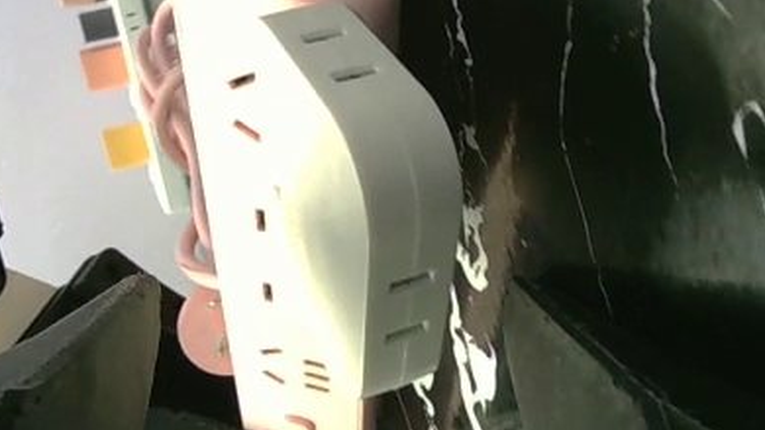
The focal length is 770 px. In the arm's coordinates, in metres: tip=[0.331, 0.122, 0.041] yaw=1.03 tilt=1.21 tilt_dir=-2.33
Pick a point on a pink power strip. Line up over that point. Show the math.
Pink power strip: pixel (332, 205)
Where the gripper would land: (330, 293)
Gap right in the picture ≈ -0.001 m
Gap up in the picture ≈ 0.021 m
Picture right, in the arm's axes = (cos(yaw), sin(yaw)) = (cos(1.03), sin(1.03)) = (0.515, 0.857)
Picture up, in the arm's axes = (-sin(yaw), cos(yaw)) = (-0.857, 0.515)
Move = gap right * picture right + gap up * picture up = -0.001 * (0.515, 0.857) + 0.021 * (-0.857, 0.515) = (-0.019, 0.010) m
Goal = tip + move = (0.331, 0.122) + (-0.019, 0.010) = (0.312, 0.132) m
Length of the move = sqrt((-0.019)^2 + 0.010^2) = 0.021 m
Already lined up (within 0.02 m)? 0.021 >= 0.02, so no
